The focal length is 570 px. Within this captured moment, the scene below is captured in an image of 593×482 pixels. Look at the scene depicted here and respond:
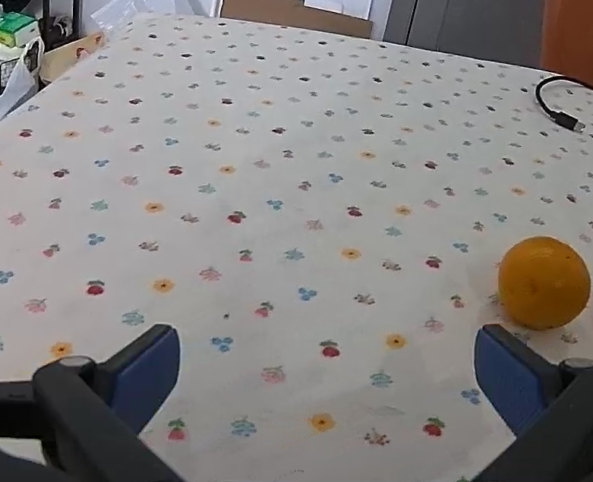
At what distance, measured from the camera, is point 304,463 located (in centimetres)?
16.2

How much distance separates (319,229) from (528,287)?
0.095 m

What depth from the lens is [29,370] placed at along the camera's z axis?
16.9 centimetres

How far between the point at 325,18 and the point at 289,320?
1.508 metres

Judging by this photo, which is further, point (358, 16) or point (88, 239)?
point (358, 16)

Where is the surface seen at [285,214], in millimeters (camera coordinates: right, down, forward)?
(-5, -12, 260)

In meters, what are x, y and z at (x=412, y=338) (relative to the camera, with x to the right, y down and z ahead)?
(0.044, 0.037, 0.210)

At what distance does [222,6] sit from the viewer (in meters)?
1.575

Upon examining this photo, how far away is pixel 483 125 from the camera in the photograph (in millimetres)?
373

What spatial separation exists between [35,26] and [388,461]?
62.94 inches

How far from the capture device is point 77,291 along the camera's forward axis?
0.658 ft

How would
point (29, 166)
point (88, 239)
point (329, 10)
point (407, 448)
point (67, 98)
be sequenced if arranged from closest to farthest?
point (407, 448)
point (88, 239)
point (29, 166)
point (67, 98)
point (329, 10)

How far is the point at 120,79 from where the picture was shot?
1.140 ft

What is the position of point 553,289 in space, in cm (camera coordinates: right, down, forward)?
(9.9, 2.0, 20.4)

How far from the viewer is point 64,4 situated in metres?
1.617

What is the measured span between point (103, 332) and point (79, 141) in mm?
134

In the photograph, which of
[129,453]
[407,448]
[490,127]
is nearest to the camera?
[129,453]

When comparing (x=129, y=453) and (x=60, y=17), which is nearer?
(x=129, y=453)

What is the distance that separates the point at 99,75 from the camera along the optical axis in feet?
1.143

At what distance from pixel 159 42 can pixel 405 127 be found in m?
0.202

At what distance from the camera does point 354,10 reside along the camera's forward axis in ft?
5.172

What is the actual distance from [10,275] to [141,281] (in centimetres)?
5.3

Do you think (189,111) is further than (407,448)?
Yes
